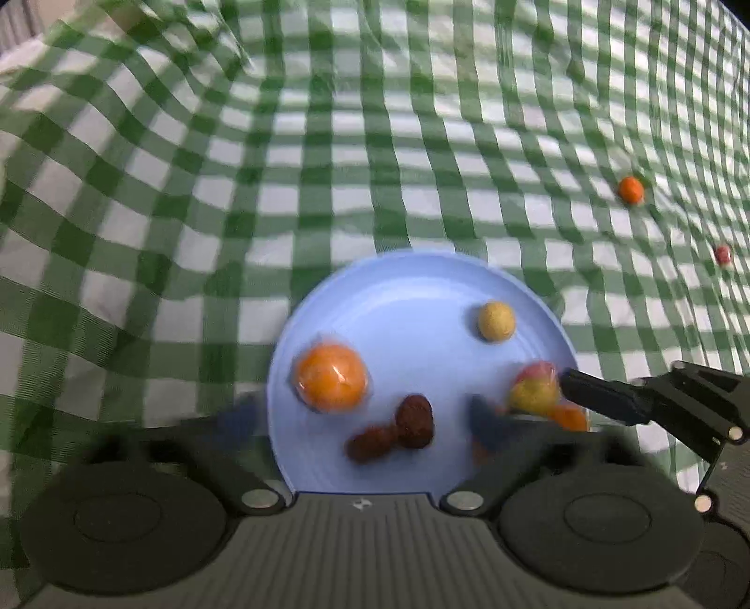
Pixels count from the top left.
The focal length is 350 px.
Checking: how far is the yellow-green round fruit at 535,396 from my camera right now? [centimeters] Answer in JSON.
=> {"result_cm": 18.9}
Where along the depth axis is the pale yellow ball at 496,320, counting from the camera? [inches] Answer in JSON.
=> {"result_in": 8.4}
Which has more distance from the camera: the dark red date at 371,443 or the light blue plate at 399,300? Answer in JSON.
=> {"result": "light blue plate"}
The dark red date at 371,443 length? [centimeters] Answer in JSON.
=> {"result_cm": 3.1}
